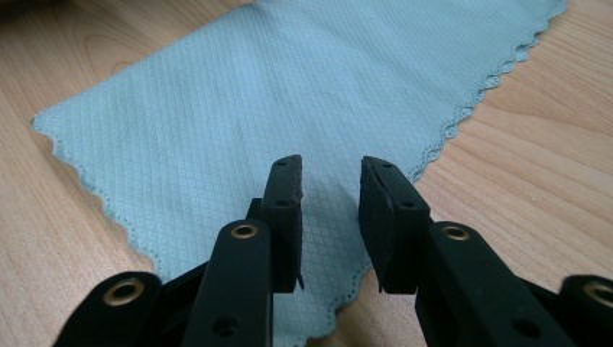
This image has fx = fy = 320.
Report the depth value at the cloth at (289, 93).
0.142 m
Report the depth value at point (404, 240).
0.072 m
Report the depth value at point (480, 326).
0.048 m
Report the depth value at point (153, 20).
0.168 m
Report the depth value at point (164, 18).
0.170 m
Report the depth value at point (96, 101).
0.131 m
